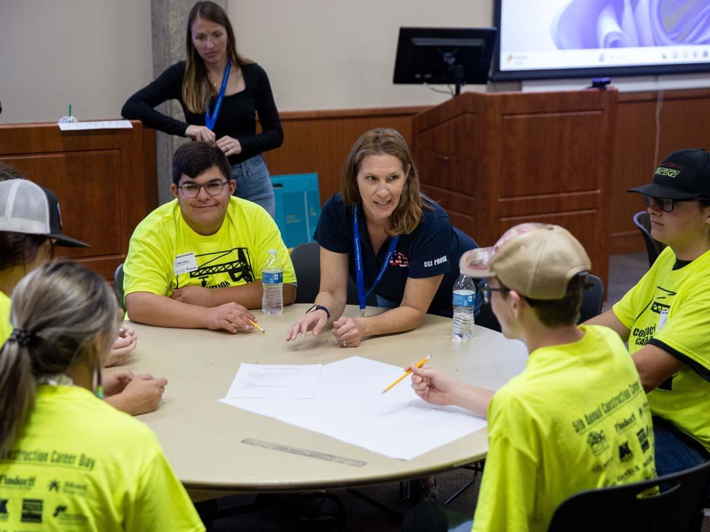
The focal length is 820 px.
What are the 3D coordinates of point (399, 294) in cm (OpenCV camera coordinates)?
(16, 11, 299)

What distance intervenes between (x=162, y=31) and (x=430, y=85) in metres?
2.20

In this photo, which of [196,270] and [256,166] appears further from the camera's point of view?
[256,166]

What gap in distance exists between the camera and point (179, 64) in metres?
4.61

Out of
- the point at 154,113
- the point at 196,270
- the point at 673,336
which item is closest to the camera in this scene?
the point at 673,336

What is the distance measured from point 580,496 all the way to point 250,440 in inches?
31.4

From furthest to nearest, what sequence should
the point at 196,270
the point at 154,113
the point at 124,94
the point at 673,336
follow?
the point at 124,94, the point at 154,113, the point at 196,270, the point at 673,336

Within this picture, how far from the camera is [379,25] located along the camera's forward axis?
6427 mm

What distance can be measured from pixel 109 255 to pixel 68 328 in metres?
3.62

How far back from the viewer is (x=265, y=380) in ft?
7.60

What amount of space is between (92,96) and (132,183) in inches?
49.6

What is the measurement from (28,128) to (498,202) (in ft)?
9.30

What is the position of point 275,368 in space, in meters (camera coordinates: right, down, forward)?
(-0.23, 0.30, 2.41)

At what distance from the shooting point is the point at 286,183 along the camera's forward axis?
603cm

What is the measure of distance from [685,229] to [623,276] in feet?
13.5

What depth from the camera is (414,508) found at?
169cm

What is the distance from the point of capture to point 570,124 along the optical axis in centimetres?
521

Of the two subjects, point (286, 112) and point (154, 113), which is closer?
point (154, 113)

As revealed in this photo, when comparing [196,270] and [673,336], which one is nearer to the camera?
[673,336]

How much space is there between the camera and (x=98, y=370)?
1532 mm

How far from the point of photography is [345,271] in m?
2.99

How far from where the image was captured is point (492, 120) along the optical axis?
507cm

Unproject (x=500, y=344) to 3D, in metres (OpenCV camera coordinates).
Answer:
(0.46, 0.25, 2.62)
